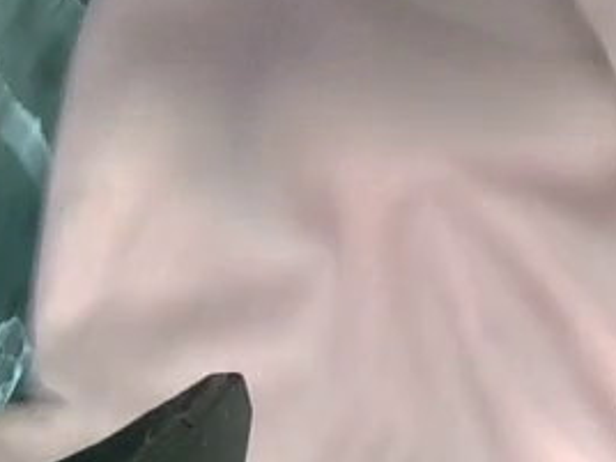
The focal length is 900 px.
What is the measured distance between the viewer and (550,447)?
25.5 cm

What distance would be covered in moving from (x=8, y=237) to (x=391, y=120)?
8.9 centimetres

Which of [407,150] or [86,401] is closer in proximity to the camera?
[407,150]

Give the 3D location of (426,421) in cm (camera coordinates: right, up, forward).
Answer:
(3.3, -5.3, 24.6)

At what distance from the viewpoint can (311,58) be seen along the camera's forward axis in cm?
19.5

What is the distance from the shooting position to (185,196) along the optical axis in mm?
208

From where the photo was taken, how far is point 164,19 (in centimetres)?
18.8

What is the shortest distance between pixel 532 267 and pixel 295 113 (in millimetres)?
74

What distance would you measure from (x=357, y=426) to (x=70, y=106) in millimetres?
111

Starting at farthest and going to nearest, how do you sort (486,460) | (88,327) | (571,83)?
(486,460) > (88,327) > (571,83)

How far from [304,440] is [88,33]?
0.115 metres

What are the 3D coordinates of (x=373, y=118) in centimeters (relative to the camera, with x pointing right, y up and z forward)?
(1.5, 2.5, 20.3)

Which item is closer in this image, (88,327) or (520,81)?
(520,81)

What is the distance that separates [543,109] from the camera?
19.5 centimetres

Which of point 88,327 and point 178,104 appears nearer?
point 178,104

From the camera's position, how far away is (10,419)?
0.235m

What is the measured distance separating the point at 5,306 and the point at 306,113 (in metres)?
0.083

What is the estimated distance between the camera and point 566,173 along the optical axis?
0.666ft

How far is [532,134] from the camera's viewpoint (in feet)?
0.658

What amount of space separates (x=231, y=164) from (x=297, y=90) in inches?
0.89

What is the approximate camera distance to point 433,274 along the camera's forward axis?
22.5 cm

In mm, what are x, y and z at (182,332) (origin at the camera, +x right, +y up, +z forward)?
(-30, -25, 224)

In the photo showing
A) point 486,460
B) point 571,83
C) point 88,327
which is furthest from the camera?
point 486,460
